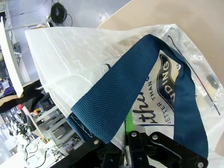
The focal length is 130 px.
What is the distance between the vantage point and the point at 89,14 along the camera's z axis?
4.570 ft

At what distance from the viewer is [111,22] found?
1.066 ft

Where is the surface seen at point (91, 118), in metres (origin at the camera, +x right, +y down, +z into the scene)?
(-0.015, 0.024, 0.090)

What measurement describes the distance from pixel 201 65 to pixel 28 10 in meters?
3.372

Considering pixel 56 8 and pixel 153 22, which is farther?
pixel 56 8

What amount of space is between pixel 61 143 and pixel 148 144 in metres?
2.618

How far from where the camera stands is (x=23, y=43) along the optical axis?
9.374ft

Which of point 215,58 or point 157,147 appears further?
point 215,58

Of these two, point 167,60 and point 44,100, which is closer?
point 167,60

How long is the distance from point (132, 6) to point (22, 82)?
1660 mm

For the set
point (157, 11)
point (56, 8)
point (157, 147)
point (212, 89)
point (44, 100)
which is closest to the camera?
point (157, 147)

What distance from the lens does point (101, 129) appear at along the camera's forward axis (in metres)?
0.090

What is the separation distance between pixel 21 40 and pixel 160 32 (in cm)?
407.9

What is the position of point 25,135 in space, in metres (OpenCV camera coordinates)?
(-1.867, 1.057, 2.116)

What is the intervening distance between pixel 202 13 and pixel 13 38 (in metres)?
4.933

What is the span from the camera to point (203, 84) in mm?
220

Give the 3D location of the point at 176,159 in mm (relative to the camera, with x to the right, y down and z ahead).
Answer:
(47, 53, 73)

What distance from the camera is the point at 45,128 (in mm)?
2110

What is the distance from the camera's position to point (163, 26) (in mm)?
236

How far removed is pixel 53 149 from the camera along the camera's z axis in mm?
2158

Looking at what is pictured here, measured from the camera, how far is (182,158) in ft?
0.224

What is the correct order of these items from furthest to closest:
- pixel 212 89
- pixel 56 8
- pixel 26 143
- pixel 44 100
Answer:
pixel 44 100 → pixel 26 143 → pixel 56 8 → pixel 212 89

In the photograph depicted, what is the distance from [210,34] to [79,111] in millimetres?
297
